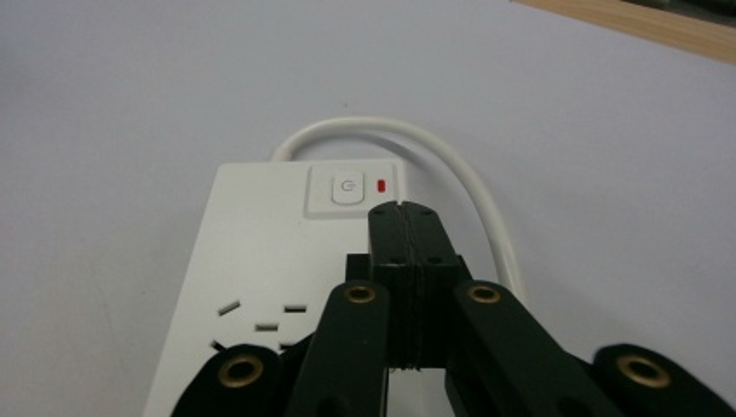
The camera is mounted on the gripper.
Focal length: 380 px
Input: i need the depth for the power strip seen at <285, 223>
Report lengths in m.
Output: Approx. 0.150 metres
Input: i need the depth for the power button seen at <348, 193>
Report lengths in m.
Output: Approx. 0.154 metres
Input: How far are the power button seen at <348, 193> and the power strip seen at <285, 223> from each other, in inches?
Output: Approx. 1.1 inches
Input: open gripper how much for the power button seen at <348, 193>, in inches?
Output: Approx. 0.5 inches
